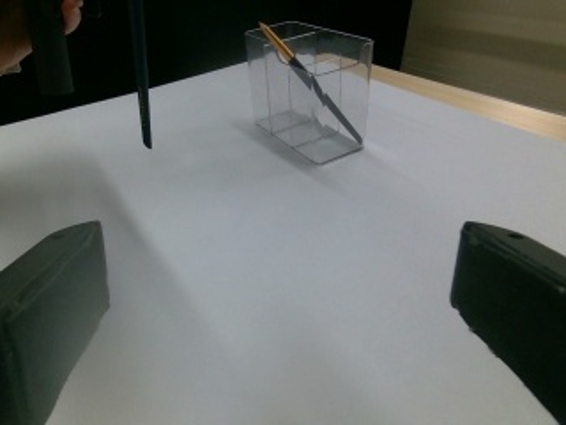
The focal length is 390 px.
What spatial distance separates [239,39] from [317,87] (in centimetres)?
77.9

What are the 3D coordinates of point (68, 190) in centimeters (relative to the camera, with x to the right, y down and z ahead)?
(-21.0, -2.2, 35.5)

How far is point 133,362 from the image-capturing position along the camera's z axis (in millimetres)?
209

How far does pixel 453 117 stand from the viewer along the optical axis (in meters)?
0.426

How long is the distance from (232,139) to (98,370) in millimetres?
277

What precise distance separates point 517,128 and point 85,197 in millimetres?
424

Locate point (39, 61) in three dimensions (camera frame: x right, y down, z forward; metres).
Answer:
(-0.174, -0.108, 0.257)

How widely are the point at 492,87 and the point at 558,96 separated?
0.194 metres

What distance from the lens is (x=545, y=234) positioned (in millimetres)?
276

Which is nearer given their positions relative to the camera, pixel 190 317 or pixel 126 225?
pixel 190 317

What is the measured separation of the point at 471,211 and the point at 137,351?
0.827ft

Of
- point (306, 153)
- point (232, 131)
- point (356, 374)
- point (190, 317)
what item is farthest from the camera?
point (232, 131)

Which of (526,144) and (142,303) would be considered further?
(526,144)

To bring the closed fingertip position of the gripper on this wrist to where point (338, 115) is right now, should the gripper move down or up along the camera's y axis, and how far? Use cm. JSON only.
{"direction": "up", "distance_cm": 9.1}

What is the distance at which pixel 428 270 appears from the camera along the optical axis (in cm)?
25.5

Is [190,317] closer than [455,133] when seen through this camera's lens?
Yes

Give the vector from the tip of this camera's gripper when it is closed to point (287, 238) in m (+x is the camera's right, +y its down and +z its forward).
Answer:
(0.005, 0.013, 0.173)

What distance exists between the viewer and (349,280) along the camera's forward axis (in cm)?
25.0

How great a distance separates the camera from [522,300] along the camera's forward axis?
2.88 inches

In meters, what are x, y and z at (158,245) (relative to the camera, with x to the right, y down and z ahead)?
(-0.096, 0.025, 0.287)

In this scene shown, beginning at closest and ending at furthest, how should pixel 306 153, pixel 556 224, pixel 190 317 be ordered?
pixel 190 317 → pixel 556 224 → pixel 306 153

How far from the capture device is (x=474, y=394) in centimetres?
19.1

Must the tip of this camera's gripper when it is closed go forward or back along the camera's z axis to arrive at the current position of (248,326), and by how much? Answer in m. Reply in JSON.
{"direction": "forward", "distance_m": 0.113}

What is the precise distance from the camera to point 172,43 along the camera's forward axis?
0.905 meters

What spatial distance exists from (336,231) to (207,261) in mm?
97

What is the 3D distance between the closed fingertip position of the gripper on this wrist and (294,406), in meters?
0.116

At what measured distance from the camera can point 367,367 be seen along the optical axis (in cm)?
20.3
